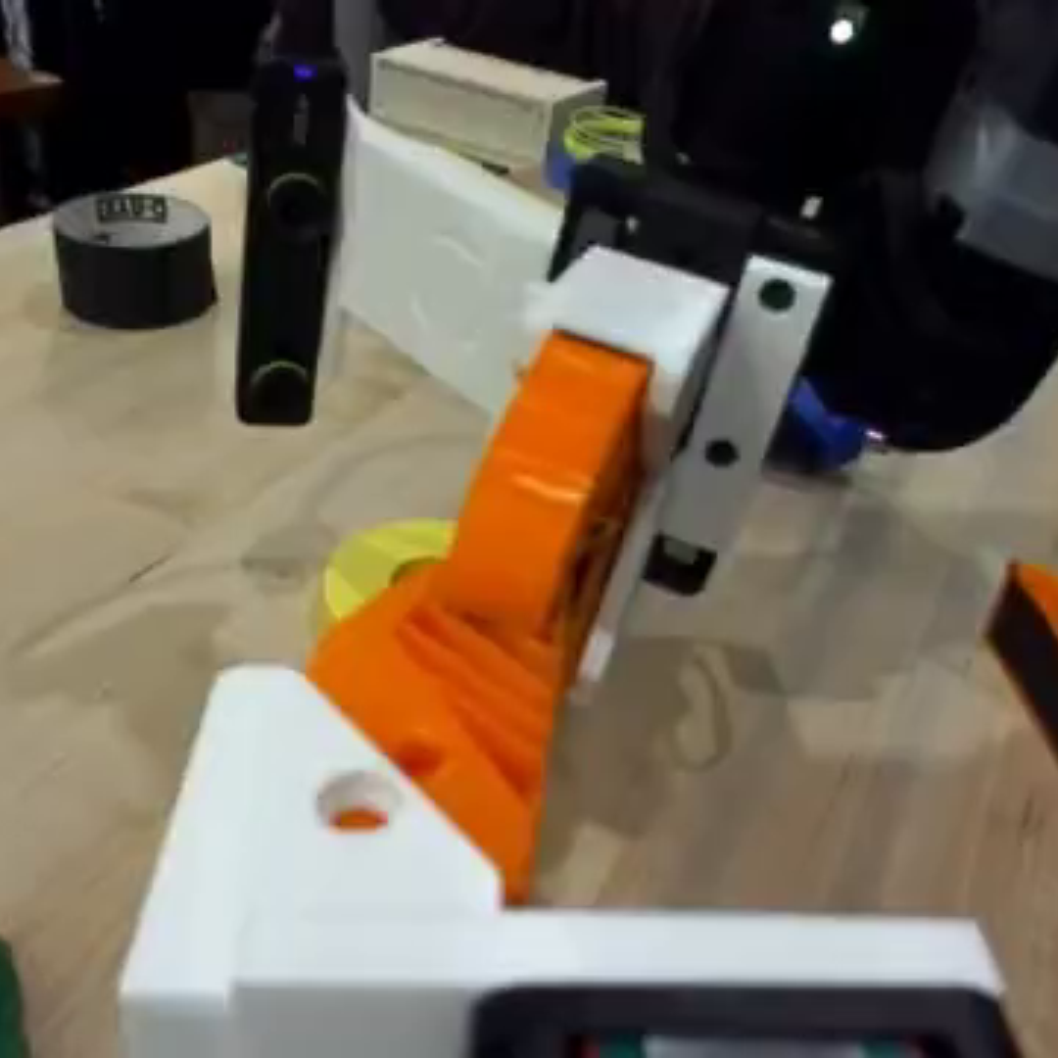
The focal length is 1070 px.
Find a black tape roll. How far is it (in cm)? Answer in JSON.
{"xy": [130, 236], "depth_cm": 59.2}
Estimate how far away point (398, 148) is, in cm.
30.8
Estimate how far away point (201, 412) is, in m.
0.539
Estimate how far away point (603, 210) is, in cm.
25.7
